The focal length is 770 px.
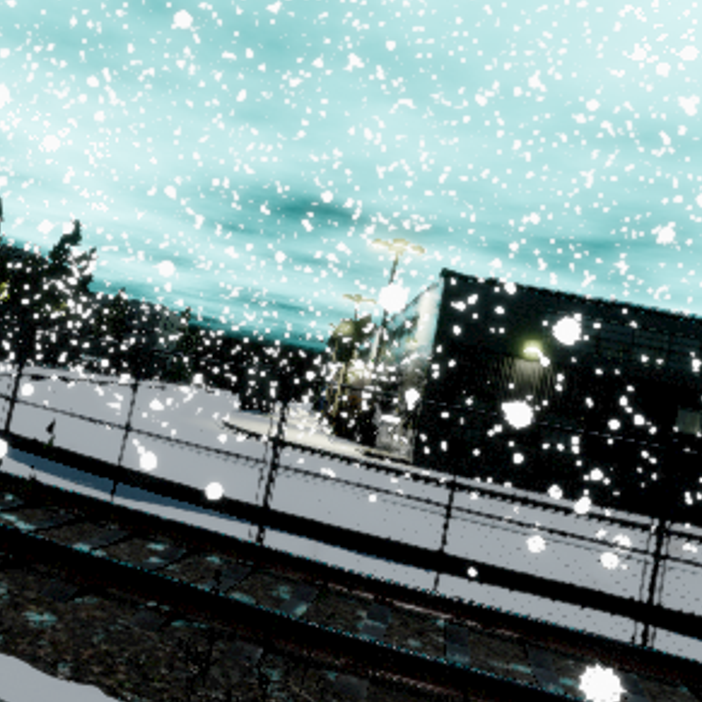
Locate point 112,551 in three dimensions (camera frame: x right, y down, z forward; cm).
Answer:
(-226, 188, 703)

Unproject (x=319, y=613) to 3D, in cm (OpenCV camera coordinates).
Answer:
(-32, 222, 666)

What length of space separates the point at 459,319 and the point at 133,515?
83.4 ft

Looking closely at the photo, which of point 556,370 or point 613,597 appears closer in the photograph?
point 613,597

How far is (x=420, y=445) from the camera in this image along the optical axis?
3164cm

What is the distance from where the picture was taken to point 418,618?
7.25 m

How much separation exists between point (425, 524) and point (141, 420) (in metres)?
16.9

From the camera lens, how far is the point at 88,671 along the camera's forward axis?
4.41 meters

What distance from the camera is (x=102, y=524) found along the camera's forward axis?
796 cm

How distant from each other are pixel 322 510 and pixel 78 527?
5.64 metres

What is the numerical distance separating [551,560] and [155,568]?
7.98 m

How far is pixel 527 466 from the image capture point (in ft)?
105

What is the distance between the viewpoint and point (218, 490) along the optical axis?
7647mm

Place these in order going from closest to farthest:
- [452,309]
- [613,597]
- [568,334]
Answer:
1. [568,334]
2. [613,597]
3. [452,309]

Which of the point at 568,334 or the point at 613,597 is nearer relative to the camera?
the point at 568,334

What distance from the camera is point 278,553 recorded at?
7.51 metres

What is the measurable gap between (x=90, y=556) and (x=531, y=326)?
2837 cm

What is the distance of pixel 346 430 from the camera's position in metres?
49.4

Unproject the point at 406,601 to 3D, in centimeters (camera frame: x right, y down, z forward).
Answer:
(44, 228, 732)

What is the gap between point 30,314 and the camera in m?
57.4

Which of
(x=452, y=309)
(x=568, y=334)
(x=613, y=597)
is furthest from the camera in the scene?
(x=452, y=309)

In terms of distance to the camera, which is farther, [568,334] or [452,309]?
[452,309]

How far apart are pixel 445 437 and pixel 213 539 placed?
81.3 ft
